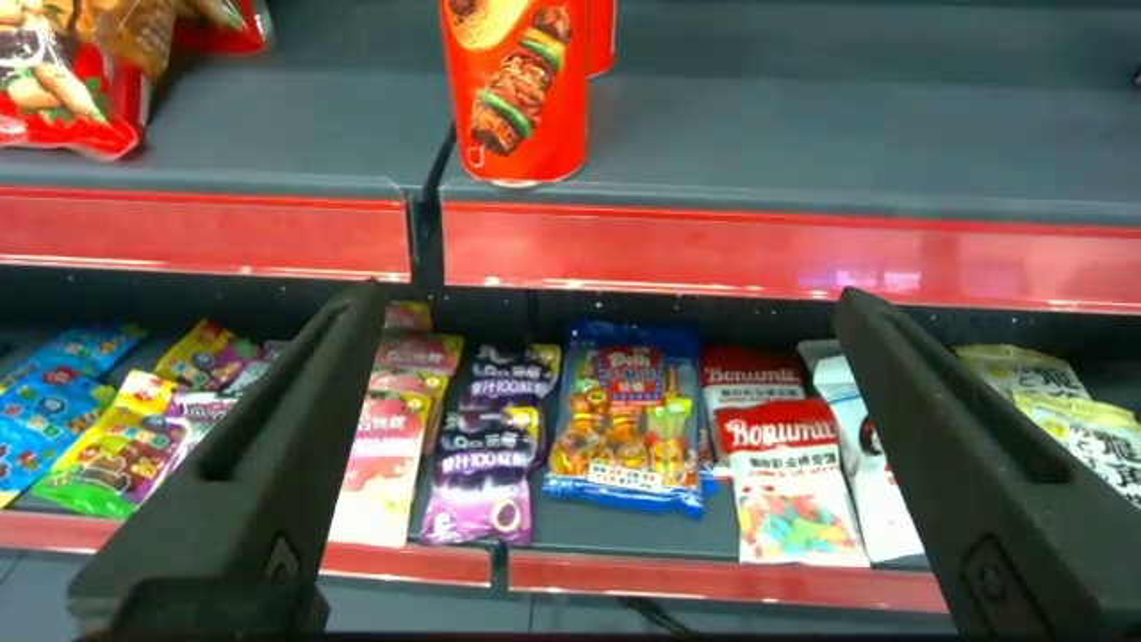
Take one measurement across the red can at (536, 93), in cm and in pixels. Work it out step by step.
Actual span ≈ 6.0 cm
Opposite edges: (451, 93), (585, 93)
Span in the image = 585 − 451 = 134 px
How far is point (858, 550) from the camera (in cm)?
56.9
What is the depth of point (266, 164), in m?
0.296
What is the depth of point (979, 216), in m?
0.266
